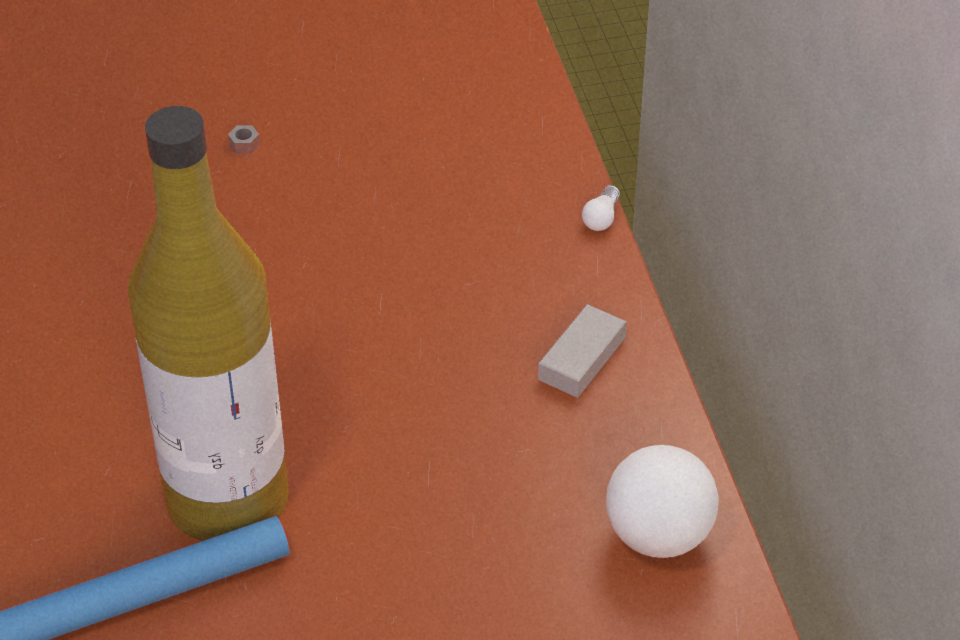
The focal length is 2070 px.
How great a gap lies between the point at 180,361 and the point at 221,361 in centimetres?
2.2

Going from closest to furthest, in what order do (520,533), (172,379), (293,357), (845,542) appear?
(172,379) < (520,533) < (293,357) < (845,542)

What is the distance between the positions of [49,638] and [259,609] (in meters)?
0.122

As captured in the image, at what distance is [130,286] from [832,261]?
70.0cm

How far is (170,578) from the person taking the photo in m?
1.208

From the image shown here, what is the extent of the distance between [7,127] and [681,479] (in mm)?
605

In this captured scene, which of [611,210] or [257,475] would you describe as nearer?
[257,475]

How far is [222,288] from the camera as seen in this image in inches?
43.84

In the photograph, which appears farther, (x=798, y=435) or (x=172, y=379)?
(x=798, y=435)

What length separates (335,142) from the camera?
1.503m

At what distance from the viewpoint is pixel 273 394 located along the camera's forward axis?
1.198 metres

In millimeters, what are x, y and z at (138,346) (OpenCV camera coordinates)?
(-191, 15, 1159)

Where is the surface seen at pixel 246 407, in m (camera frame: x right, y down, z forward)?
(-0.132, 0.050, 1.175)

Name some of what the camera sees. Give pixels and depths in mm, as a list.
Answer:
- nut (244, 134): 1503 mm
- bulb (601, 209): 1424 mm

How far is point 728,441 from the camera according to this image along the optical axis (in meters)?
2.046

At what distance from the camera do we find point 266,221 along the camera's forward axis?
1.446 m

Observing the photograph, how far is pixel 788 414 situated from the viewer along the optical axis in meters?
1.836

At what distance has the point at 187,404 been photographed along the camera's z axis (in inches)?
45.71
